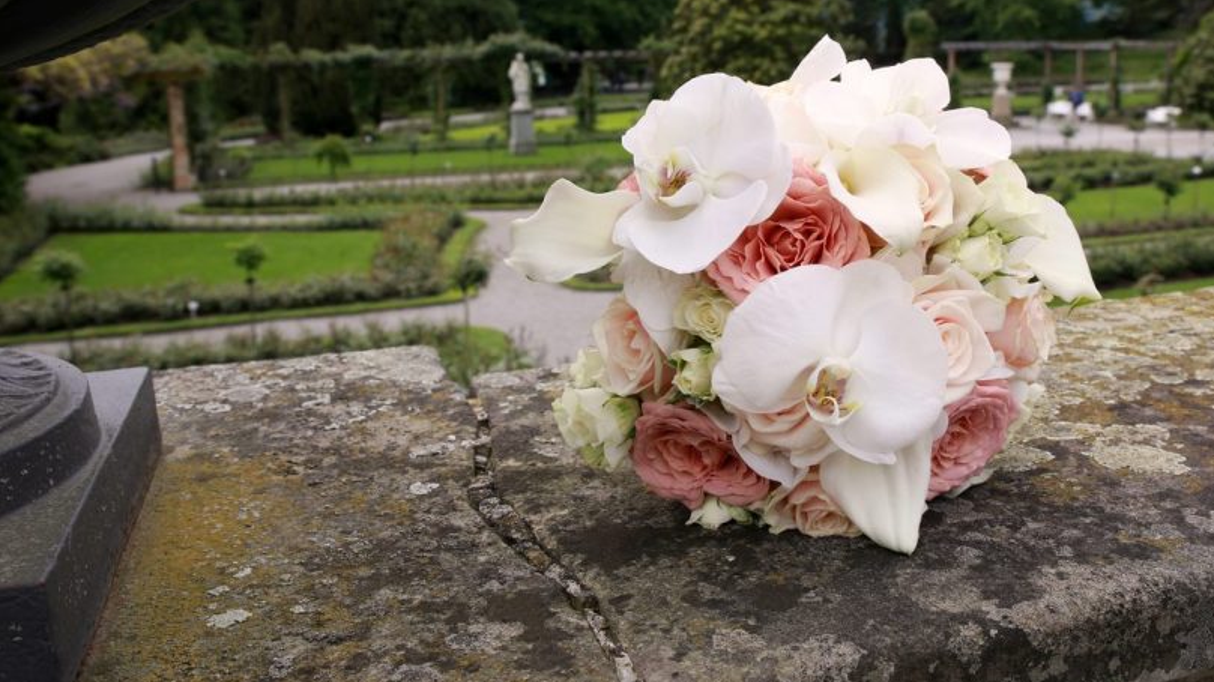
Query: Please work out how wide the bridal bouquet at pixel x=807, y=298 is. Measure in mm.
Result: 230
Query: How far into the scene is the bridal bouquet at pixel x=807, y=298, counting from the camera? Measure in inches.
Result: 25.9
